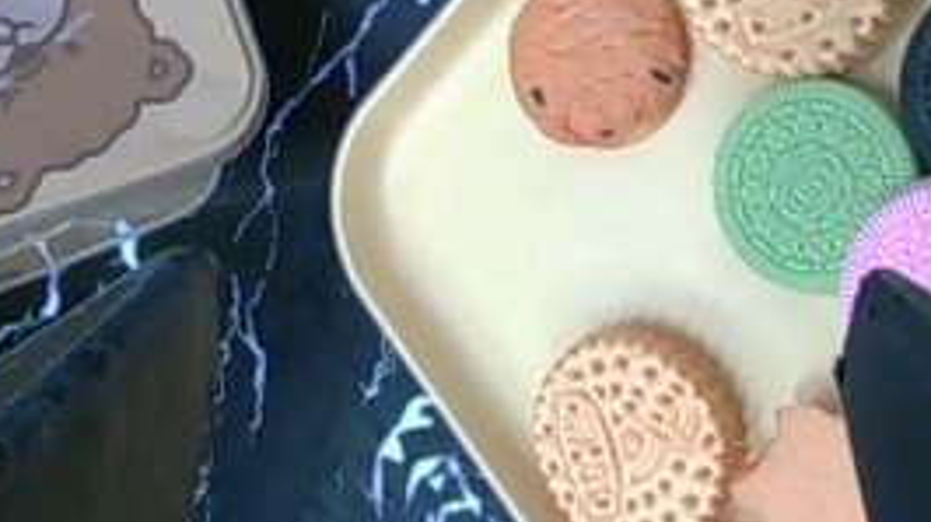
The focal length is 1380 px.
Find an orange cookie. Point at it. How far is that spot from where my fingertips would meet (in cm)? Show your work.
Where the fingertips would meet: pixel (515, 295), depth ≈ 14.9 cm
Orange cookie: pixel (638, 418), depth ≈ 29.5 cm
Ahead = object depth − fingertip depth = 29.5 − 14.9 = 14.6 cm
Right of the fingertips ≈ 2.5 cm
Down from the fingertips ≈ 4.5 cm
Total distance = √(ahead² + right² + down²) = √(14.6² + 2.5² + 4.5²) = 15.5 cm
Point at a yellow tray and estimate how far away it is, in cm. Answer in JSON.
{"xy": [491, 243], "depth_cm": 32.5}
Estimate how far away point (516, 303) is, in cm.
32.2
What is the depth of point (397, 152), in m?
0.337
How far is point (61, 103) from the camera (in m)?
0.323
